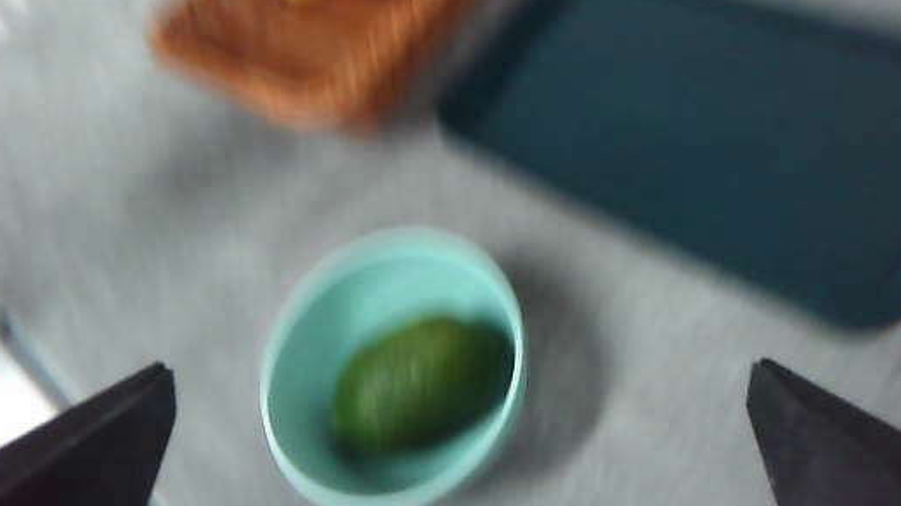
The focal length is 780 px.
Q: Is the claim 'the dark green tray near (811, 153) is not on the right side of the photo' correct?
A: no
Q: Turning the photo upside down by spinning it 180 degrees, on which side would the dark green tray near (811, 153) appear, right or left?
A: left
